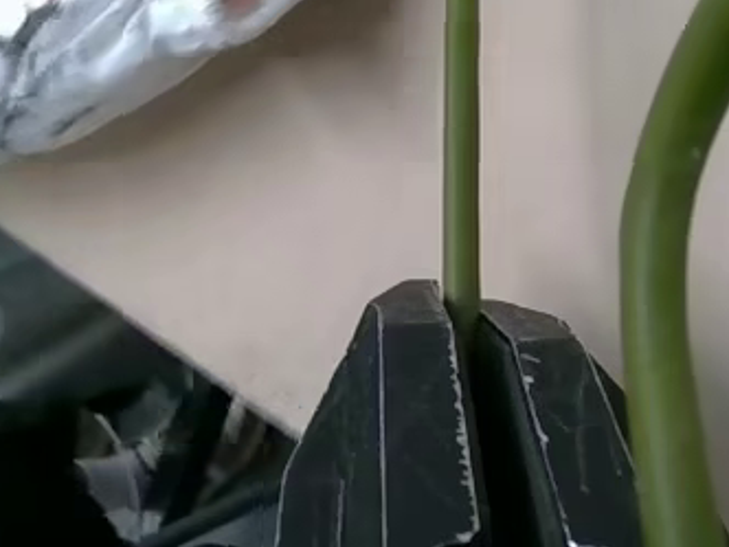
What depth does the camera see the surface at x=86, y=88 at?
~15.4 centimetres
farther from camera: the surface at x=578, y=455 than the surface at x=42, y=387?
Nope
How far from the camera would you say the surface at x=25, y=411 is?
~42.0 centimetres
Is the surface at x=279, y=194 farther from the camera than the surface at x=558, y=479, or is it the other way around?
The surface at x=279, y=194
